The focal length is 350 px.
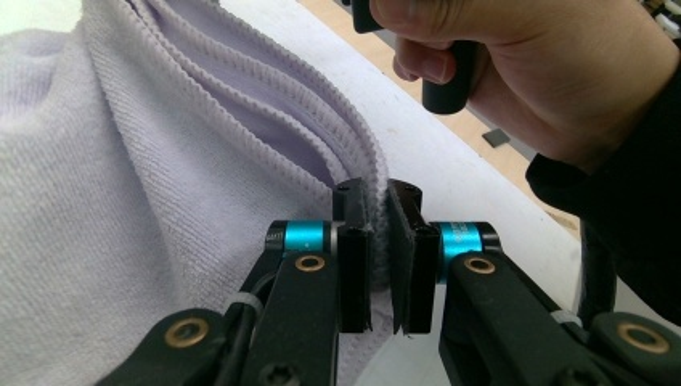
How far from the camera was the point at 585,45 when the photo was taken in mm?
112

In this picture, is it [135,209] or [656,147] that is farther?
[135,209]

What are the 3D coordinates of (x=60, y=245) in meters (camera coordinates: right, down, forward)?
(-0.110, 0.021, 0.136)

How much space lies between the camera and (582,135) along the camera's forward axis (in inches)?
5.49

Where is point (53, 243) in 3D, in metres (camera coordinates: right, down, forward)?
(-0.112, 0.020, 0.135)

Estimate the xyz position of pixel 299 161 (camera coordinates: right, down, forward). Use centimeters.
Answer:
(-1.6, -1.2, 13.8)

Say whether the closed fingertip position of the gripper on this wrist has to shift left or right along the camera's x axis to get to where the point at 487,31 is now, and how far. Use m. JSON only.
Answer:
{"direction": "right", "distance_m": 0.038}

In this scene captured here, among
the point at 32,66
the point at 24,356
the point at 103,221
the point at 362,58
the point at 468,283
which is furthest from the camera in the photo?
the point at 362,58

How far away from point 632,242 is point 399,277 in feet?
0.405

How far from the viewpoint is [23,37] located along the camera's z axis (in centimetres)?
19.8

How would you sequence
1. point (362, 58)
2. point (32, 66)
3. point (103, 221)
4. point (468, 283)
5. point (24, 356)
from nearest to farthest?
point (468, 283), point (24, 356), point (103, 221), point (32, 66), point (362, 58)

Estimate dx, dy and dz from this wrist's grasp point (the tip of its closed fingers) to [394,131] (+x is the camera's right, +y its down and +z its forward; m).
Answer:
(0.037, -0.059, 0.190)

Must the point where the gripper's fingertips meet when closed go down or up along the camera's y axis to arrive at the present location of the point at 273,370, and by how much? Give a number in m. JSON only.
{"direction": "down", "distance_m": 0.018}

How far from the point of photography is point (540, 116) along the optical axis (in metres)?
0.143

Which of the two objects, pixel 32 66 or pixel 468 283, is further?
pixel 32 66

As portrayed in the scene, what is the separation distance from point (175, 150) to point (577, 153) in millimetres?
172

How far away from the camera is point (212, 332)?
55 millimetres

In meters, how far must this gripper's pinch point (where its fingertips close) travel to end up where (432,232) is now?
0.036

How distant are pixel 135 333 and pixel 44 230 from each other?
57 mm

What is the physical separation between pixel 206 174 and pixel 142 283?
5.1cm

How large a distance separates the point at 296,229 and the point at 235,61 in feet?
0.300

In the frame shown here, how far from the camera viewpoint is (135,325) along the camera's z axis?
12.6cm

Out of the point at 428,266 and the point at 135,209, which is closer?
the point at 428,266

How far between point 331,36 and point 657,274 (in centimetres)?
32.5

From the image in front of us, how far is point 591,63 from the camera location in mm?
115

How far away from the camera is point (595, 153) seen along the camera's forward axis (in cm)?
14.4

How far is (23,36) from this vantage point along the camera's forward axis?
0.652ft
